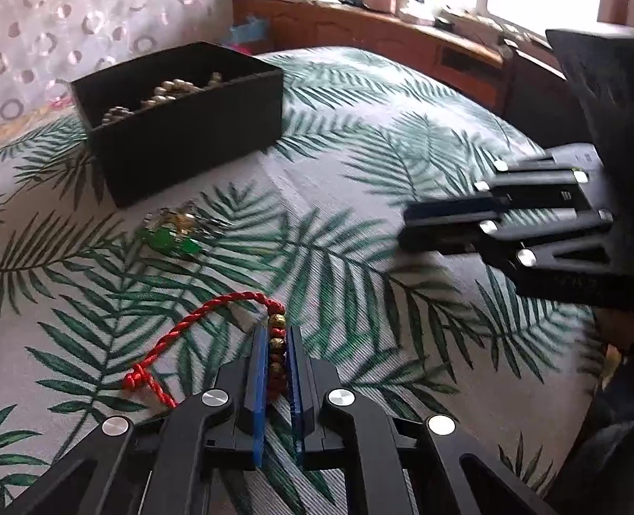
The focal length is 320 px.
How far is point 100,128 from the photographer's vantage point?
12.4cm

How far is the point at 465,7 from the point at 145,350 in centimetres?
190.1

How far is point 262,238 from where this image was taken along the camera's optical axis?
6.48 inches

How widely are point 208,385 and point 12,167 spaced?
28.0 centimetres

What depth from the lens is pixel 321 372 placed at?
0.094m

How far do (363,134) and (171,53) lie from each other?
0.181 metres

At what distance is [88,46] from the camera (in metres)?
1.217

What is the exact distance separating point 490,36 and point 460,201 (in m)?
1.547

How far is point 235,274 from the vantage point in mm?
148

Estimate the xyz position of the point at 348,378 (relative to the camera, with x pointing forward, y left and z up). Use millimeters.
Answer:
(123, -13, -48)

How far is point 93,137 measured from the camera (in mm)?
124

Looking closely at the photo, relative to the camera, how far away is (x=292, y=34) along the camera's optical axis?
1.497 metres

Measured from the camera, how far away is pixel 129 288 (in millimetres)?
135

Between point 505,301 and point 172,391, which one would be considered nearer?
point 172,391

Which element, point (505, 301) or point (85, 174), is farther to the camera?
point (85, 174)

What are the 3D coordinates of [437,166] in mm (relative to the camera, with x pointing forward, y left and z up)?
(230, -94, 69)

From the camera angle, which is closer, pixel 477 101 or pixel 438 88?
pixel 438 88
